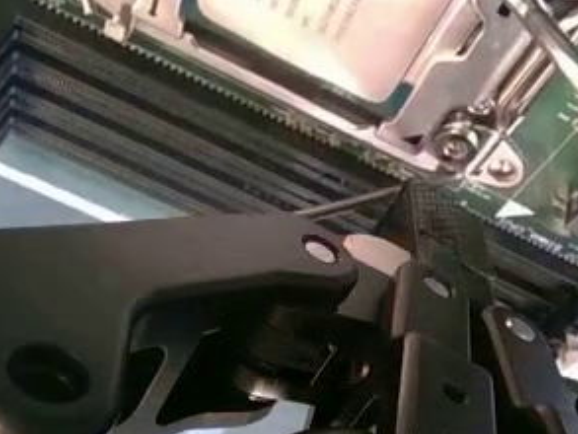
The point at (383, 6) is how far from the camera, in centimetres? 12.9 centimetres
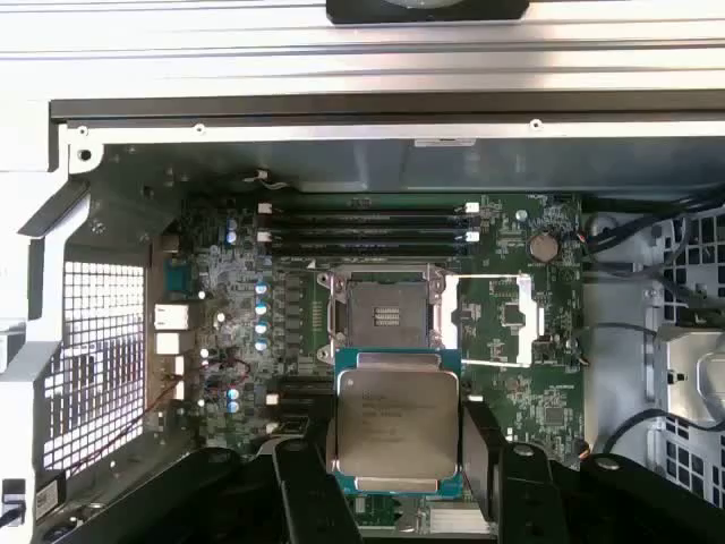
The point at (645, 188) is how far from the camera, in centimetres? 31.7 centimetres
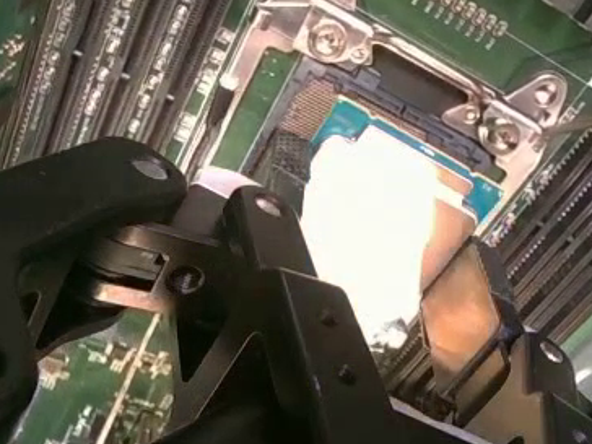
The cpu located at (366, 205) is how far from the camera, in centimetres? 14.1 centimetres
